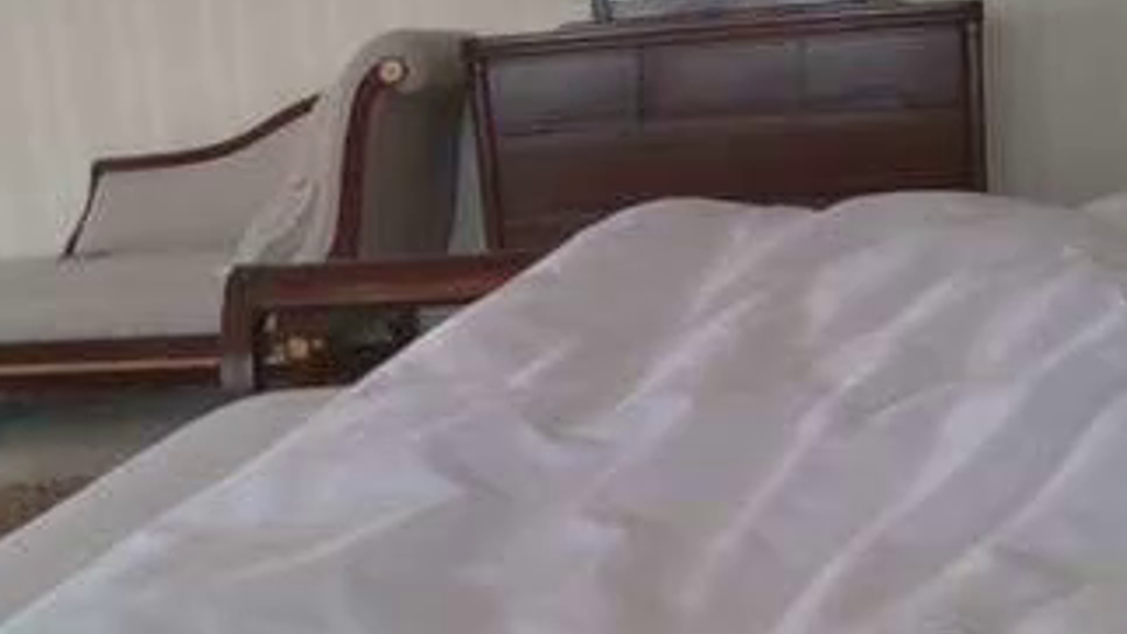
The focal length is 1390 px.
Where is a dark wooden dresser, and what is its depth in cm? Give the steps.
Position in the image: (806, 99)
Edges: (481, 144), (983, 93)
Apparent span = √((983 - 481)² + (144 - 93)²) = 505 px
True span ≈ 110.1 cm
Distance = focal length · true span / apparent span = 1390 · 110.1 / 505 = 303.0 cm
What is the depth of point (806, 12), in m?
2.977
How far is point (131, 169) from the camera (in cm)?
356.3
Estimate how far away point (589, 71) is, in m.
3.028
